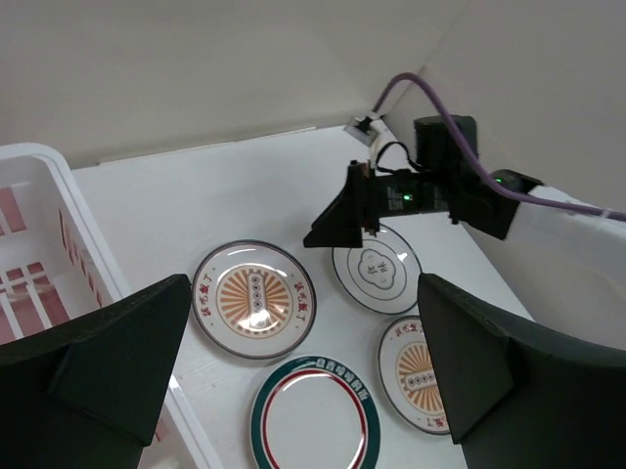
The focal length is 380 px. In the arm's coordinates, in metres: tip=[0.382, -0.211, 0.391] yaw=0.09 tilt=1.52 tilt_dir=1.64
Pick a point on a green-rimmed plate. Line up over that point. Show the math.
Green-rimmed plate: pixel (314, 410)
Spot straight below the gripper: (184, 433)
Error right in the image ≈ 0.158 m
Error up in the image ≈ 0.037 m
Image right, in the arm's axes = (cos(yaw), sin(yaw)) = (cos(0.09), sin(0.09)) = (0.996, 0.090)
Image up, in the arm's axes = (-sin(yaw), cos(yaw)) = (-0.090, 0.996)
Move = error right × image right + error up × image up = 0.158 × (0.996, 0.090) + 0.037 × (-0.090, 0.996) = (0.154, 0.051) m
Goal = tip + move = (0.382, -0.211) + (0.154, 0.051) = (0.536, -0.160) m
Distance to move = √(0.154² + 0.051²) = 0.162 m
Lined up to begin with (within 0.02 m)? 0.162 ≥ 0.02, so no
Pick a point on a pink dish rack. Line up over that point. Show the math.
Pink dish rack: pixel (60, 271)
Spot straight below the gripper: (184, 433)
Error right in the image ≈ -0.174 m
Error up in the image ≈ 0.154 m
Image right, in the arm's axes = (cos(yaw), sin(yaw)) = (cos(0.09), sin(0.09)) = (0.996, 0.090)
Image up, in the arm's axes = (-sin(yaw), cos(yaw)) = (-0.090, 0.996)
Move = error right × image right + error up × image up = -0.174 × (0.996, 0.090) + 0.154 × (-0.090, 0.996) = (-0.187, 0.138) m
Goal = tip + move = (0.382, -0.211) + (-0.187, 0.138) = (0.195, -0.073) m
Distance to move = √((-0.187)² + 0.138²) = 0.232 m
Lined up to begin with (within 0.02 m)? 0.232 ≥ 0.02, so no
